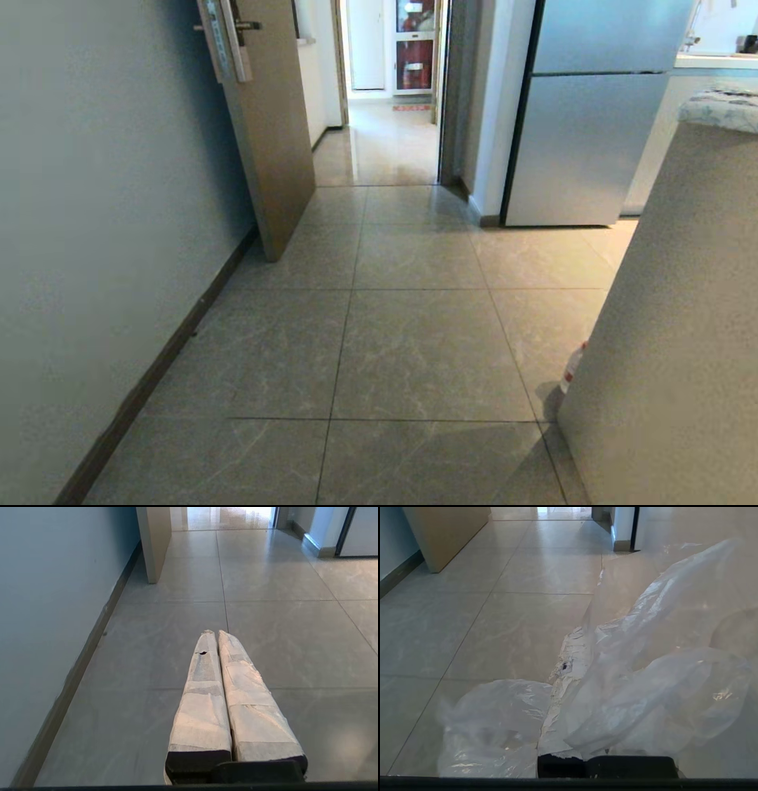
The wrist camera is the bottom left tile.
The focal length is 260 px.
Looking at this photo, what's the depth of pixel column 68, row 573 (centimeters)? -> Somewhere near 93 centimetres.
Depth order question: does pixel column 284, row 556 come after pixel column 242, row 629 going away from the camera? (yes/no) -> Yes
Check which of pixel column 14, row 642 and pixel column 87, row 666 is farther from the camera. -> That's pixel column 87, row 666.
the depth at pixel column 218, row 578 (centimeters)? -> Looks like 161 centimetres.
